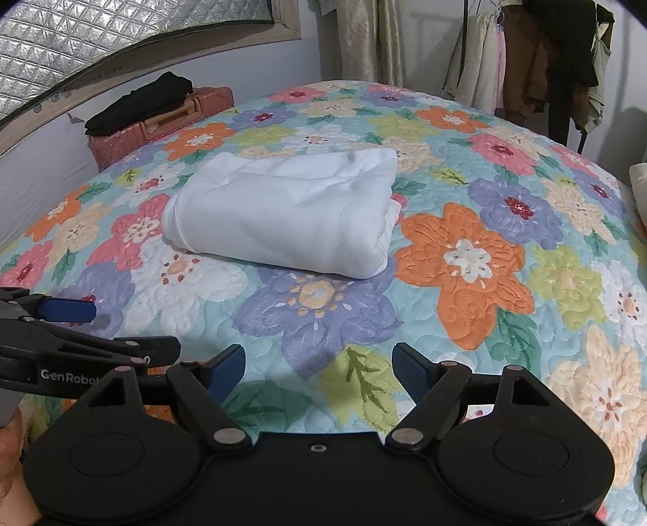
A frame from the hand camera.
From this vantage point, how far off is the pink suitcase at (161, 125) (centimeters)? ~63.9cm
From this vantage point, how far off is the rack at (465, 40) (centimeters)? ~75.8cm
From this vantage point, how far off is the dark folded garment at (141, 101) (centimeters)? ~60.6cm
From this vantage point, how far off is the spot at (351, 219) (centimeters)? ~24.0cm
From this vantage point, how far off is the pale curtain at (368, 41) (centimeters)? ~94.2cm
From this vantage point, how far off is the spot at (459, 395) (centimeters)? ~7.4cm
